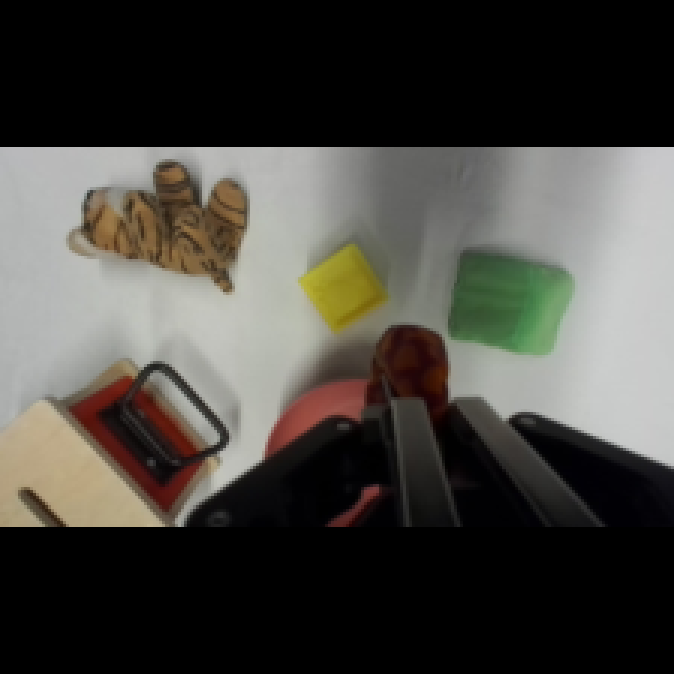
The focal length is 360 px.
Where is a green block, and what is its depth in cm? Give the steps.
Position in the image: (513, 302)
Endpoints: (499, 346), (519, 258)
Size in pixels = sqrt((519 - 499)^2 + (346 - 258)^2) = 90 px
Real size ≈ 7.5 cm
Distance = focal length * real size / size in pixels = 360 * 7.5 / 90 = 30.0 cm
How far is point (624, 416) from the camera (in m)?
0.359
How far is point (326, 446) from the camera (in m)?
0.101
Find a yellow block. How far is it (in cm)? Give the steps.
Position in the image: (344, 284)
Endpoints: (326, 261), (363, 316)
Size in pixels = sqrt((363 - 326)^2 + (316 - 261)^2) = 66 px
Real size ≈ 5.4 cm
Distance = focal length * real size / size in pixels = 360 * 5.4 / 66 = 29.5 cm
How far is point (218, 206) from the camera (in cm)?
31.2
